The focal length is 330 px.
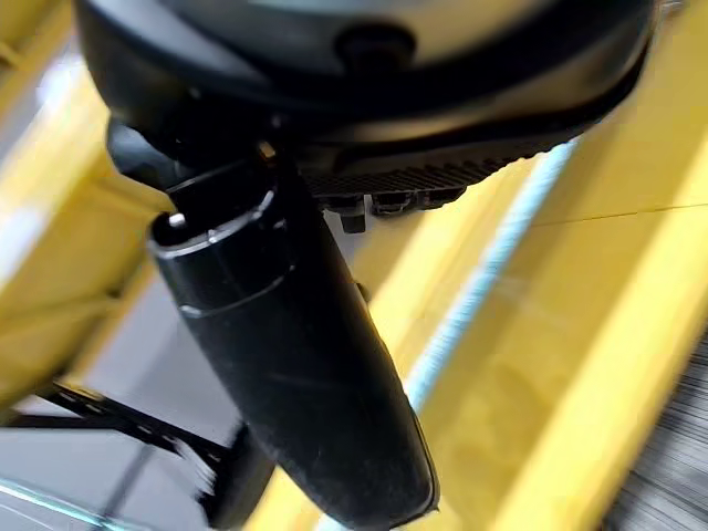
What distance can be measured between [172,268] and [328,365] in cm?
3.5

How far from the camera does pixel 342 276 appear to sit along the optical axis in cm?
7.2

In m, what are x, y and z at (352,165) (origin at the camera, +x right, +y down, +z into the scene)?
(-0.001, -0.022, 0.067)

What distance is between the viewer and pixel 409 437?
0.085 metres

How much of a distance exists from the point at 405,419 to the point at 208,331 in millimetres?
51

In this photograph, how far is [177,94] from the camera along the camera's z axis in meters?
0.050

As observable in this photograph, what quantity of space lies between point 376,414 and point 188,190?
6.0cm

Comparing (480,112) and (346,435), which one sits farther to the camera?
(346,435)

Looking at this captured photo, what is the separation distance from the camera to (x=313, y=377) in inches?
2.75

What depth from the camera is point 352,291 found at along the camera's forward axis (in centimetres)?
7.5

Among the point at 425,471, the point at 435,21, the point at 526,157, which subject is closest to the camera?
the point at 435,21

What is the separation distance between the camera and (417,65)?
1.85 inches

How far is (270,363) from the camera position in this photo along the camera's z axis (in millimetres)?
68

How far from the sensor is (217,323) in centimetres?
6.5

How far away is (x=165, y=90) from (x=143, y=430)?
2.856ft

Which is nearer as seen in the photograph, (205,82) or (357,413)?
(205,82)

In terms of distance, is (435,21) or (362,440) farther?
(362,440)

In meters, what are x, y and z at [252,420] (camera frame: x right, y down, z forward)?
(-0.023, 0.032, 0.074)

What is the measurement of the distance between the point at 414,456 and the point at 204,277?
67 millimetres

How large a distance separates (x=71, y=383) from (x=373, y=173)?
0.846 m

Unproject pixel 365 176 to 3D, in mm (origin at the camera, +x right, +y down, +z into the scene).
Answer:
(2, -21, 72)

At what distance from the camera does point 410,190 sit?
81 millimetres

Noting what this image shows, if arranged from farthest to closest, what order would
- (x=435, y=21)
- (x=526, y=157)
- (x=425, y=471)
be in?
(x=425, y=471)
(x=526, y=157)
(x=435, y=21)
